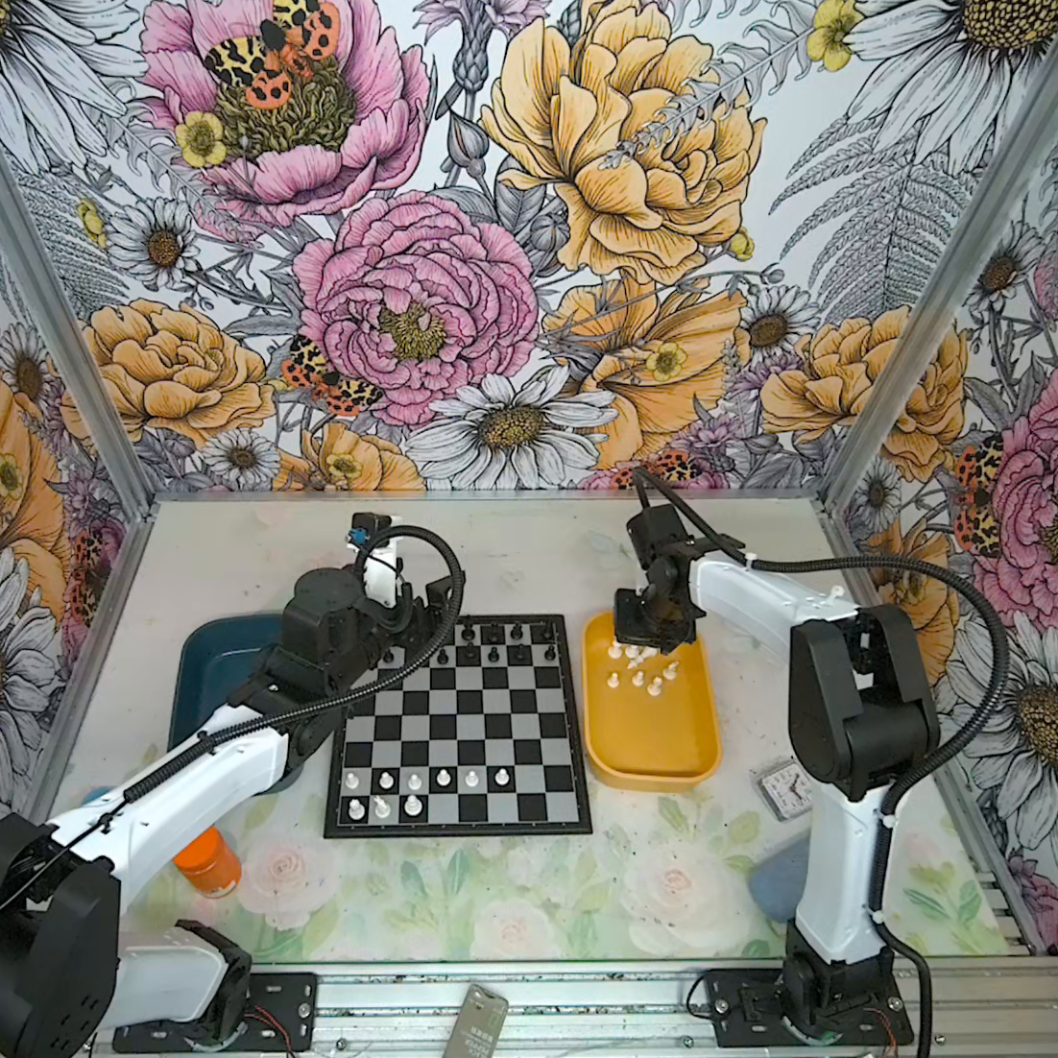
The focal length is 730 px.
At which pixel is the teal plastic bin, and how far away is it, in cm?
(214, 655), 96.1 cm
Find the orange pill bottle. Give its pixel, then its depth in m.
(208, 859), 0.758 m
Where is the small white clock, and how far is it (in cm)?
(782, 788), 88.9 cm
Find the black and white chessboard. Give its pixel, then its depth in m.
(484, 740), 0.934 m
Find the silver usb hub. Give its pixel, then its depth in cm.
(471, 1050), 69.7 cm
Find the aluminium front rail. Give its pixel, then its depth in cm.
(620, 1011), 77.1 cm
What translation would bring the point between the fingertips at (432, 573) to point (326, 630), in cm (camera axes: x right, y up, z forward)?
-8.2, -4.5, -20.0
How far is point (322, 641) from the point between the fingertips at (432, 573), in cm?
22.7
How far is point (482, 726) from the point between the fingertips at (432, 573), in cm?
24.5
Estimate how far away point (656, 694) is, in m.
0.99
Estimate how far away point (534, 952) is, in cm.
79.8
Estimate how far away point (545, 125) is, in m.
0.85
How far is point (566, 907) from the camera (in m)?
0.82
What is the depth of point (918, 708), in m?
0.57
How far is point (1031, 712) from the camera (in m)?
0.86
